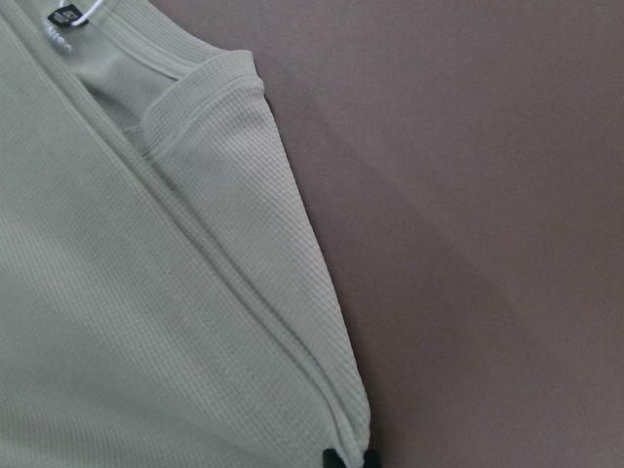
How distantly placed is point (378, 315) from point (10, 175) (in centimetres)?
19.1

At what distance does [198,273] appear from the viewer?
193mm

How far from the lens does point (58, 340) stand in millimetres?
192

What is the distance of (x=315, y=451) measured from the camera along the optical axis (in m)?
0.163

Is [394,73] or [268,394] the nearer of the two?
[268,394]

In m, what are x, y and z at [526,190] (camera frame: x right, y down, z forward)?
(0.092, -0.018, 0.196)

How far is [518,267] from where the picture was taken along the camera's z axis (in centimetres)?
19.5

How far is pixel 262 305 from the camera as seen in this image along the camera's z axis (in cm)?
18.6

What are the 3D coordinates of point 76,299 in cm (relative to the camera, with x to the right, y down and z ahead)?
(-10.2, 2.9, 19.4)

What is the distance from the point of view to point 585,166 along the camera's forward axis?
19.4 cm

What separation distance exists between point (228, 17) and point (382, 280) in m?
0.146

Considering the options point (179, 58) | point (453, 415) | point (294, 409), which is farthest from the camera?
point (179, 58)

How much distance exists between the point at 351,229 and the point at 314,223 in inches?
0.68

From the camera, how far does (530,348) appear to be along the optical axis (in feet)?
0.630

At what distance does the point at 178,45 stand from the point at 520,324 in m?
0.204

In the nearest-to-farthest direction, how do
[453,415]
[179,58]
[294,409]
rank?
[294,409] < [453,415] < [179,58]

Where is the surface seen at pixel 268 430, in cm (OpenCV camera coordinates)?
(-1.7, 7.4, 16.8)

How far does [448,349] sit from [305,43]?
0.505ft

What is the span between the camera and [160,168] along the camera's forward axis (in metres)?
0.215

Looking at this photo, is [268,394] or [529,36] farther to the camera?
[529,36]

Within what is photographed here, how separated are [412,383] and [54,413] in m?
0.155

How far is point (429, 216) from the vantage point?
0.200 m
